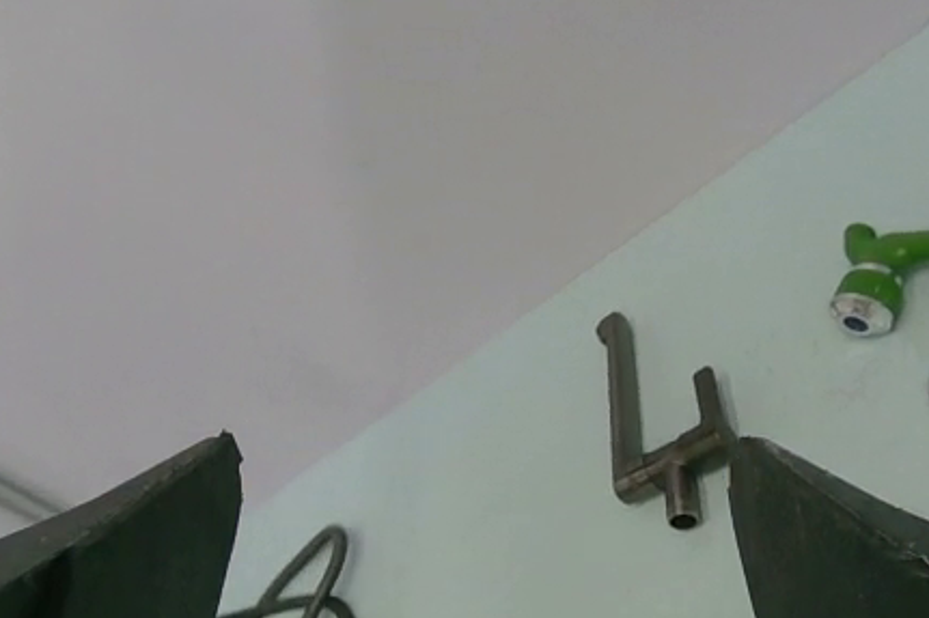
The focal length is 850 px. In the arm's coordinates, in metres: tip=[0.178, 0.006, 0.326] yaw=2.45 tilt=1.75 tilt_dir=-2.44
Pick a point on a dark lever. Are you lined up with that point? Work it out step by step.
Dark lever: at (669, 472)
Where the gripper would land if it went straight down: below the image
Error right in the image: about -0.115 m
Error up in the image: about 0.291 m
Image right, in the arm's axes = (cos(yaw), sin(yaw)) = (cos(2.45), sin(2.45)) = (-0.770, 0.638)
Image up, in the arm's axes = (-sin(yaw), cos(yaw)) = (-0.638, -0.770)
Move = error right * image right + error up * image up = -0.115 * (-0.770, 0.638) + 0.291 * (-0.638, -0.770) = (-0.097, -0.297) m
Goal = tip + move = (0.178, 0.006) + (-0.097, -0.297) = (0.081, -0.291) m
Length of the move = sqrt((-0.097)^2 + (-0.297)^2) = 0.312 m
Lined up (within 0.02 m)? 0.312 >= 0.02, so no
